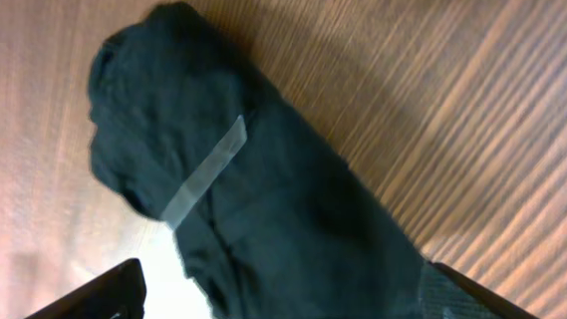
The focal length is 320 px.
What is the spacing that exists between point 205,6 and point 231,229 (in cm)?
13.4

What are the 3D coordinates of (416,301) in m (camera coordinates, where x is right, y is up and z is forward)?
(0.064, -0.068, 0.154)

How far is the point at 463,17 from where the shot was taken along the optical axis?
0.470 ft

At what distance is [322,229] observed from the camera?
0.16 metres

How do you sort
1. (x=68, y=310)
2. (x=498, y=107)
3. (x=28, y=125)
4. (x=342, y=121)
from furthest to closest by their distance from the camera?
1. (x=28, y=125)
2. (x=342, y=121)
3. (x=498, y=107)
4. (x=68, y=310)

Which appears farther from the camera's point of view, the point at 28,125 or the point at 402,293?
the point at 28,125

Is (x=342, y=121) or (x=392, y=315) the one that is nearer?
(x=392, y=315)

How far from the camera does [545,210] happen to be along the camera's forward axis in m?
0.15

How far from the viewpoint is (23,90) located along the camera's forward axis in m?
0.29

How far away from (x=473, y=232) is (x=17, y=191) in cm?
42.2

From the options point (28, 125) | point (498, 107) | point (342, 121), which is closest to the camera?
point (498, 107)

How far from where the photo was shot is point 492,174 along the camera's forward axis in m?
0.15

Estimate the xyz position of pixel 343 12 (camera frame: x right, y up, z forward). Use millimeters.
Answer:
(31, 75, 164)

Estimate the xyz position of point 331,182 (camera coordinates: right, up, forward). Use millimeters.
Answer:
(24, -12, 159)

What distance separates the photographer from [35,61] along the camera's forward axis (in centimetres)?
27.7

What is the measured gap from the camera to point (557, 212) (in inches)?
5.80

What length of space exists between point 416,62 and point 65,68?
267 mm

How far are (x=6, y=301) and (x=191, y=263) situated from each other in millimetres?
413

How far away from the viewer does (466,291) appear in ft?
0.24

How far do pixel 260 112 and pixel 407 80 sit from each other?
0.246 feet

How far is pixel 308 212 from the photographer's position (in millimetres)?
157

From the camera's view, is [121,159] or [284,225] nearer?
[284,225]

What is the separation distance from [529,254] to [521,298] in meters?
0.03
